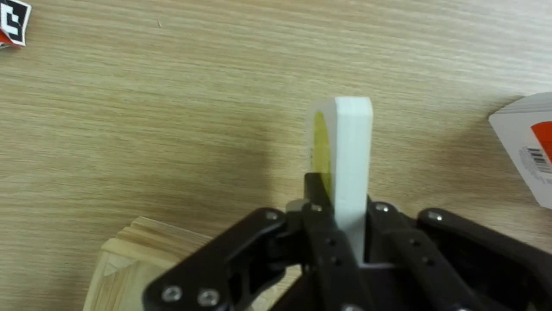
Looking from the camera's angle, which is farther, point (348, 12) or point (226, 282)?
point (348, 12)

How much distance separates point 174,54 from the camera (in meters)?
0.234

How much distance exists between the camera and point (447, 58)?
246 millimetres

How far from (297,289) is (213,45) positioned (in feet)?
0.647

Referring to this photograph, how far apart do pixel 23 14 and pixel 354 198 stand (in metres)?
0.251

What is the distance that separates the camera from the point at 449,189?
0.257 meters

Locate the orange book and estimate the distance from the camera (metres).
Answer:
(524, 142), 0.232 metres

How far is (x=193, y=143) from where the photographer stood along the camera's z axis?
242 millimetres

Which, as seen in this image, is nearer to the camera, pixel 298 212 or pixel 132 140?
pixel 298 212

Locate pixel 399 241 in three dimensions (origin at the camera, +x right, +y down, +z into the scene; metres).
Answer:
(0.038, 0.026, 0.098)

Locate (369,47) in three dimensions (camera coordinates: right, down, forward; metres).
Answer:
(0.072, -0.084, 0.242)

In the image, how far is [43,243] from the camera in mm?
243

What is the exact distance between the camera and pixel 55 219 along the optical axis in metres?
0.242

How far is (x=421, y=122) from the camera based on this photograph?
0.822ft

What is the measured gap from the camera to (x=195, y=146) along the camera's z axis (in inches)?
9.55

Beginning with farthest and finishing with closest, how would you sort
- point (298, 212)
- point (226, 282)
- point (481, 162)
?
point (481, 162), point (298, 212), point (226, 282)

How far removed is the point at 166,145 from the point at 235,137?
0.053 metres

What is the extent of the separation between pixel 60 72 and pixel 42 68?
13mm
